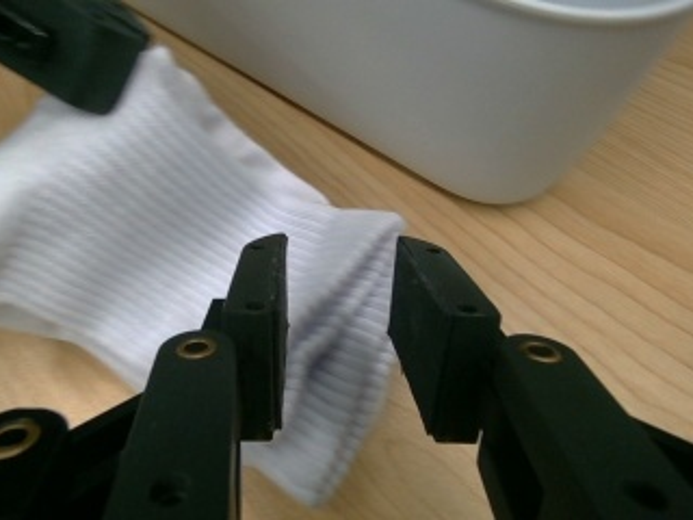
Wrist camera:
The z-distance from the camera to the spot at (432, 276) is 87 millimeters.
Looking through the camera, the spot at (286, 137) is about 198 millimeters away.
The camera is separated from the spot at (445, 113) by 154 millimeters.
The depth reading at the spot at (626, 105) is 214 millimeters.
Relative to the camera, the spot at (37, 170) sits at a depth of 118 millimeters.
